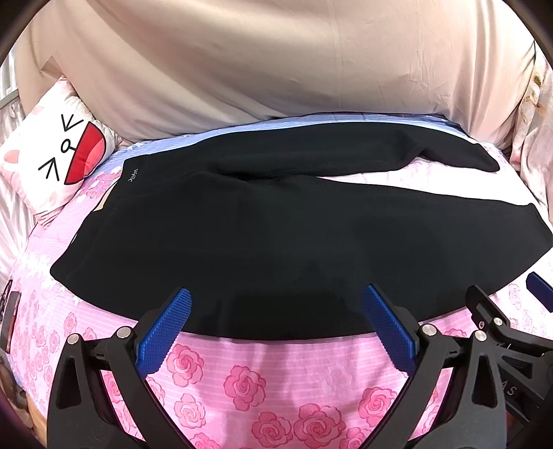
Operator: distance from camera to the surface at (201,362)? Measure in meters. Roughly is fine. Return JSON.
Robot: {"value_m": 0.14}
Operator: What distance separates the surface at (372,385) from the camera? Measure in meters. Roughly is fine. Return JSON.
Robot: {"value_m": 0.11}
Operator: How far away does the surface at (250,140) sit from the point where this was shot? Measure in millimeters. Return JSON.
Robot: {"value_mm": 365}
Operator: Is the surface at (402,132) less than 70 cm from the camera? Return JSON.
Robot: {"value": true}
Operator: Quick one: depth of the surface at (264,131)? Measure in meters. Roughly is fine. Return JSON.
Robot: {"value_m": 0.39}
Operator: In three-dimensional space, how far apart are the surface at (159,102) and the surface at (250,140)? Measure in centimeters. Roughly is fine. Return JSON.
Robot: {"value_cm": 25}
